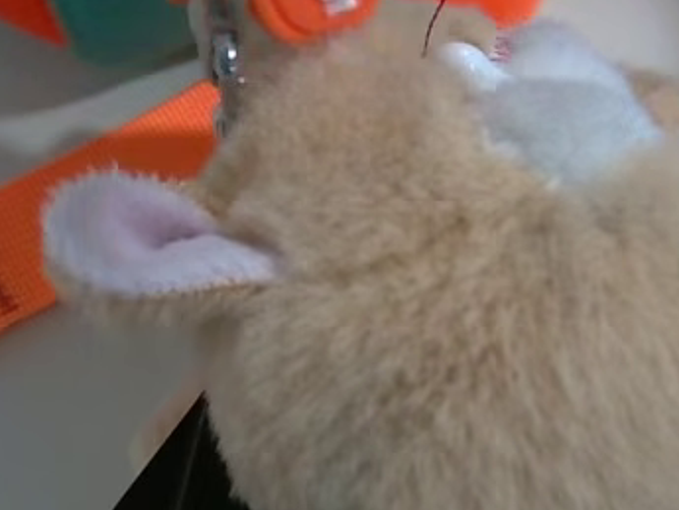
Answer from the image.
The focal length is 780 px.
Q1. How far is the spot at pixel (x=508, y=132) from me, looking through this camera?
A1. 2.7in

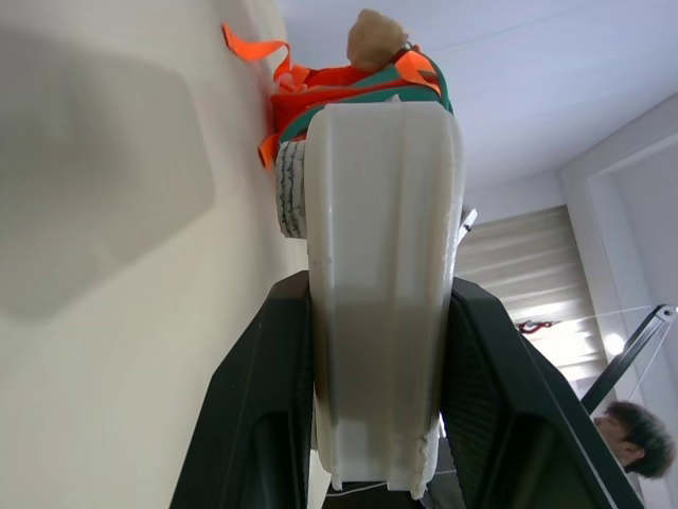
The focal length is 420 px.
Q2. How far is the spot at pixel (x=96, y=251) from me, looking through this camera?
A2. 5.4in

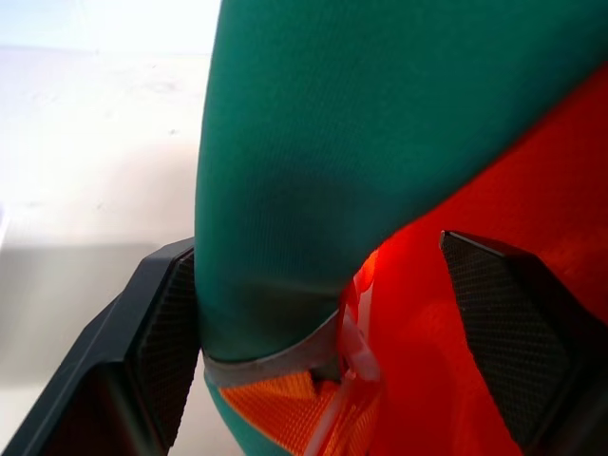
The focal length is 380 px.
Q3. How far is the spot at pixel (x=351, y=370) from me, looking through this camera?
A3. 3.8in

